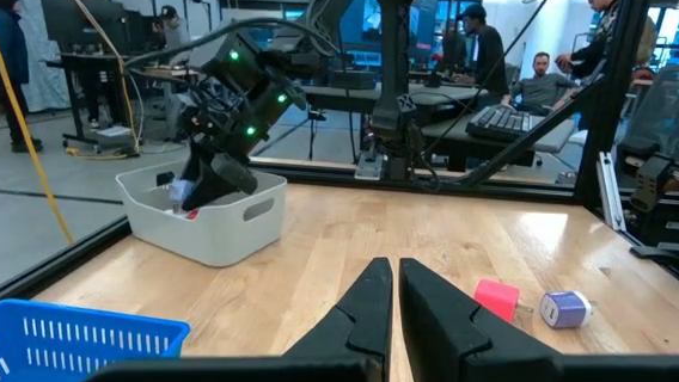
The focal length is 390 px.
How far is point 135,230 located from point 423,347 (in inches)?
21.45

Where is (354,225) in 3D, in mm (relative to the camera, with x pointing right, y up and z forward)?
(25, -55, 627)

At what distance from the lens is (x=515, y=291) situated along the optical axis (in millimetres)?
391

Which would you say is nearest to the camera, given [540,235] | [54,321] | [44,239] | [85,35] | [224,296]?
[54,321]

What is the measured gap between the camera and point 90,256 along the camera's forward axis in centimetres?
49.4

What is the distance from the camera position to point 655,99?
5.502ft

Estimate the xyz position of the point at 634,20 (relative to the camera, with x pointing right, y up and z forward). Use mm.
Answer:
(488, 283, 621)

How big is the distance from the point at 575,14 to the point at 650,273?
369.9 centimetres

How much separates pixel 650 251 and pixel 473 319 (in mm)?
665

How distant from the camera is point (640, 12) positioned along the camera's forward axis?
616 millimetres

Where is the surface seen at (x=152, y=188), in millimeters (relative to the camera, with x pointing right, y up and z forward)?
(-267, 4, 565)

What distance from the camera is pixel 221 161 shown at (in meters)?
0.48

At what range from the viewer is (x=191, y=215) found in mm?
521

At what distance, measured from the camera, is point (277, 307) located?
42.0cm

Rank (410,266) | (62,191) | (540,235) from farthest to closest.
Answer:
1. (62,191)
2. (540,235)
3. (410,266)

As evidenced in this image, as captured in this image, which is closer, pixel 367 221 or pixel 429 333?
pixel 429 333

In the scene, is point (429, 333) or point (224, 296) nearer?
point (429, 333)

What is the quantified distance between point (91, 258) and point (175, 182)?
0.14 meters

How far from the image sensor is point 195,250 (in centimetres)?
48.3

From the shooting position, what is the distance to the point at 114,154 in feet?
11.26

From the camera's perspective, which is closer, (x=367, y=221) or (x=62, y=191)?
(x=367, y=221)

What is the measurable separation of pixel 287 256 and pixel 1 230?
241.5 centimetres

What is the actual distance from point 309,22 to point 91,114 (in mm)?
3806
